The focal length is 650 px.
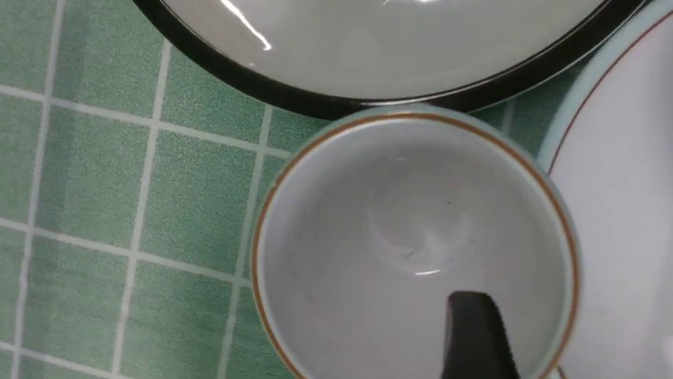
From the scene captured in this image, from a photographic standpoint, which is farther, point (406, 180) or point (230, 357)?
point (230, 357)

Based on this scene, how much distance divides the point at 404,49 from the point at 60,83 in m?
0.120

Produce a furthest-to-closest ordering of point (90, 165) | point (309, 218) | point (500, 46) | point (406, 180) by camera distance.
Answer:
point (90, 165) > point (406, 180) > point (500, 46) > point (309, 218)

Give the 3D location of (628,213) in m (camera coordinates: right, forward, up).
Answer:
(0.084, 0.184, -0.007)

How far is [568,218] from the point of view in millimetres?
133

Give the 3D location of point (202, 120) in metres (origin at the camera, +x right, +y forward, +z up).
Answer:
(-0.045, 0.220, 0.023)

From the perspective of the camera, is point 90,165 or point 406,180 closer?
point 406,180

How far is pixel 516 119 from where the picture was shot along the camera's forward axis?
20.1 cm

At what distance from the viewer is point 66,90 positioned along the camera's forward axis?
227 mm

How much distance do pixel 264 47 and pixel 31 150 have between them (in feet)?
0.315

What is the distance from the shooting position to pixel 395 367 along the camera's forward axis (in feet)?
0.521

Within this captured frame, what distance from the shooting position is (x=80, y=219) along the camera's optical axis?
0.233 m

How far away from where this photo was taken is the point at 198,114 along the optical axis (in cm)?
22.0

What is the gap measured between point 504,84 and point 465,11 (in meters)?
0.029

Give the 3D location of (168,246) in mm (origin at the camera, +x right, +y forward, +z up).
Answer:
(-59, 229, -20)

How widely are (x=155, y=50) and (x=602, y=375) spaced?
6.89 inches

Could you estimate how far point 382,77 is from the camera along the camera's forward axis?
19.0 cm

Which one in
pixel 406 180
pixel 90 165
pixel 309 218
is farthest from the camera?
pixel 90 165

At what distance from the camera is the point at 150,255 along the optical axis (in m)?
0.230

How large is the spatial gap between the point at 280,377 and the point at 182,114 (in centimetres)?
9.7

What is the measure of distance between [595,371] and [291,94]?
0.121m

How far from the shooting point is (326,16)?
0.201m

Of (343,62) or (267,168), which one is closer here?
(343,62)
